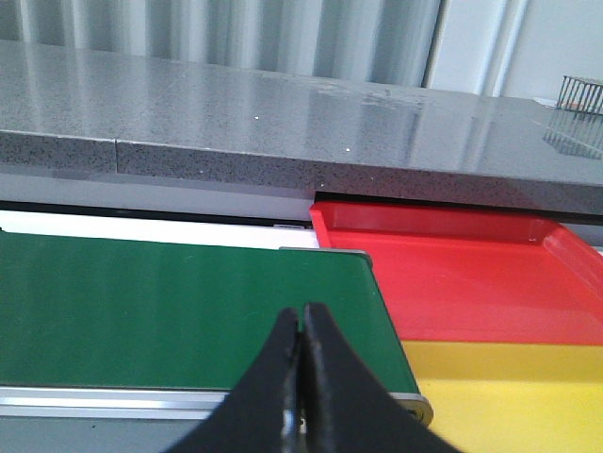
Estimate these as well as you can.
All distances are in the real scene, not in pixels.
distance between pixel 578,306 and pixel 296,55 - 0.814 m
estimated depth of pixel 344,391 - 0.076 m
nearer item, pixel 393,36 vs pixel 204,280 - pixel 204,280
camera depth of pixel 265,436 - 0.064 m
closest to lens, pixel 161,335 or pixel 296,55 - pixel 161,335
